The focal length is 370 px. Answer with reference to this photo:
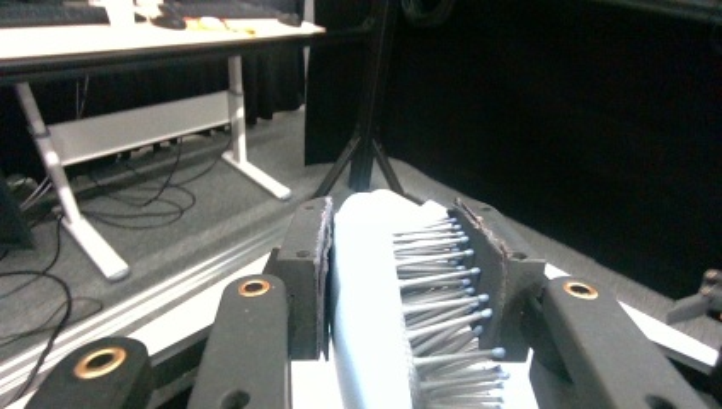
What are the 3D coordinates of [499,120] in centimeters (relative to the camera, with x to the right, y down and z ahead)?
(49.6, -30.3, 132.0)

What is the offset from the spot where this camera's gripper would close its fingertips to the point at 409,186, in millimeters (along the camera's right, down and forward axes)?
(227, -96, 1698)

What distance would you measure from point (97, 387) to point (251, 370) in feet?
0.068

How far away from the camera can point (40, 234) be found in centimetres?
135.5

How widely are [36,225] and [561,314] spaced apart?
5.979 feet

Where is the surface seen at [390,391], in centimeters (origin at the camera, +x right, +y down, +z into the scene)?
(0.5, 3.4, 6.8)

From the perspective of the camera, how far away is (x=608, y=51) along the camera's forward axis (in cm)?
104.4

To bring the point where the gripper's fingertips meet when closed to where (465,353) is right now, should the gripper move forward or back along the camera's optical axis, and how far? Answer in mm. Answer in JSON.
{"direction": "back", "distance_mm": 33}

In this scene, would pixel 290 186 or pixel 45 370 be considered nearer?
pixel 45 370

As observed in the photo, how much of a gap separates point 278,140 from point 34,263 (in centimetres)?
124.1

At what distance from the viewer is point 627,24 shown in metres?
0.992

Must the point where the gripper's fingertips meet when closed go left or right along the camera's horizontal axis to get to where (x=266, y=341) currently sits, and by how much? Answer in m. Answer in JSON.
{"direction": "left", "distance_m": 0.025}

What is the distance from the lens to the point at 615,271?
51.13 inches

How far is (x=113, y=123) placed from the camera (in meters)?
1.370

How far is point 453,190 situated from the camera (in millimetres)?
1588

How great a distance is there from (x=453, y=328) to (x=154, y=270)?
1.440 metres

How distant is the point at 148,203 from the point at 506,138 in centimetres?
146.4

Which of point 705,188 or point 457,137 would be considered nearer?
point 705,188

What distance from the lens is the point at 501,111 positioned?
130.3 centimetres

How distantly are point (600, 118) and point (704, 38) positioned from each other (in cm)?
28.3

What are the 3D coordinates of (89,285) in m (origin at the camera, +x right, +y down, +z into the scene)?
(-0.898, 0.266, 1.212)

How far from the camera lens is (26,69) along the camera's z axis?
70.8 centimetres

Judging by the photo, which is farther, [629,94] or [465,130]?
[465,130]

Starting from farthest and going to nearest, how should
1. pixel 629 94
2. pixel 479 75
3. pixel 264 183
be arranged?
pixel 264 183 → pixel 479 75 → pixel 629 94

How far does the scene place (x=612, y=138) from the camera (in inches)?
44.39

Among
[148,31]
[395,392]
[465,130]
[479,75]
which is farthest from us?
[465,130]

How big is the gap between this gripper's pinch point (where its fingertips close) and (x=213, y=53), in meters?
1.044
